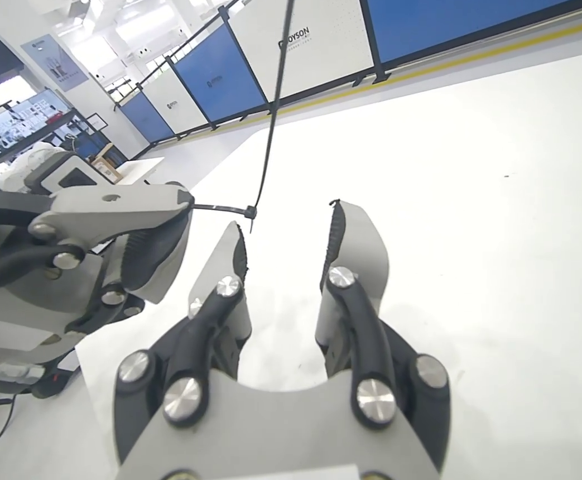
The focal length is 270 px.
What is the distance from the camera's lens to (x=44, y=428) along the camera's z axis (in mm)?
1314

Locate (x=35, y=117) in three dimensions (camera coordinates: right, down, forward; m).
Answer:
(-3.308, -1.600, 3.086)

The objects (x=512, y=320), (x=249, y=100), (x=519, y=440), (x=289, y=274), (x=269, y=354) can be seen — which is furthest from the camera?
(x=249, y=100)

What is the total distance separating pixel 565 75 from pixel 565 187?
0.606ft

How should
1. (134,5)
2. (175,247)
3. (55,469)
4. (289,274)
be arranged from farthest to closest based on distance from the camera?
(134,5)
(55,469)
(289,274)
(175,247)

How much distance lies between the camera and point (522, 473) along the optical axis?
0.381 feet

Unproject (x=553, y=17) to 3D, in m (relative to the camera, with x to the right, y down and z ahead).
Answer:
(1.508, -1.283, 1.368)

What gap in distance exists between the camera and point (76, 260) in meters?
0.095

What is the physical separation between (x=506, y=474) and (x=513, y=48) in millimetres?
2239

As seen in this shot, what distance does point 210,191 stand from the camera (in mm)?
508

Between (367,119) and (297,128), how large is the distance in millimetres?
171

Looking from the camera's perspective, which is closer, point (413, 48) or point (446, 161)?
point (446, 161)

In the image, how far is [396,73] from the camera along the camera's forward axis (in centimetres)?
194.5

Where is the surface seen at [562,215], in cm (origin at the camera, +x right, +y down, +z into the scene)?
(19.4, -1.8, 18.0)

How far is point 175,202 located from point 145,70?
19.862ft

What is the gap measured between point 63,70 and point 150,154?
1.535 metres

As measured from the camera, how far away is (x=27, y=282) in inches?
4.14

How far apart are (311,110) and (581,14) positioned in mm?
1727

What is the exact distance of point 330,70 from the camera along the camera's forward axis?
2.213 meters

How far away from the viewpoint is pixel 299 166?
409mm

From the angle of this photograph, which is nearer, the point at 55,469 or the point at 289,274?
the point at 289,274

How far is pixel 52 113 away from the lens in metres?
3.189

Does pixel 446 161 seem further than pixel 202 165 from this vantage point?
No
